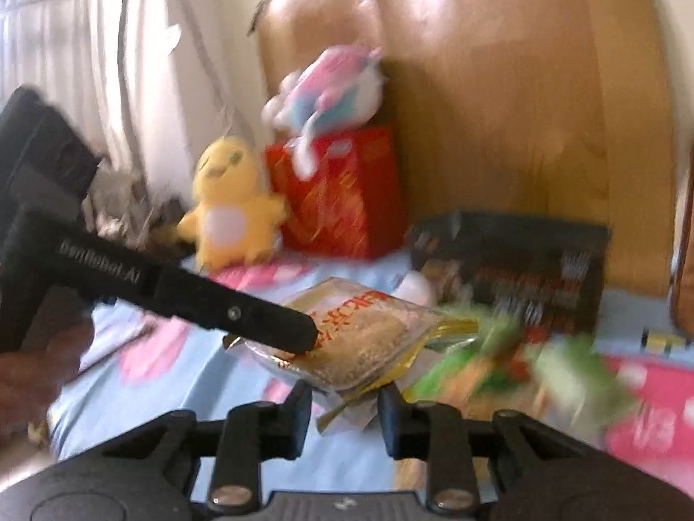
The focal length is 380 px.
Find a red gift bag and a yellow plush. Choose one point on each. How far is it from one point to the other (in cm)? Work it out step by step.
Red gift bag: pixel (348, 210), depth ≈ 55.2 cm
Yellow plush: pixel (233, 221), depth ≈ 59.3 cm
Difference across the image ≈ 18.8 cm
Depth difference = 59.3 − 55.2 = 4.1 cm
Straight-line distance = √(difference across the image² + depth difference²) = √(18.8² + 4.1²) = 19.2 cm
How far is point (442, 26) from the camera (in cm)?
41.9
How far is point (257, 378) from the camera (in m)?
0.326
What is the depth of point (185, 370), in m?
0.357
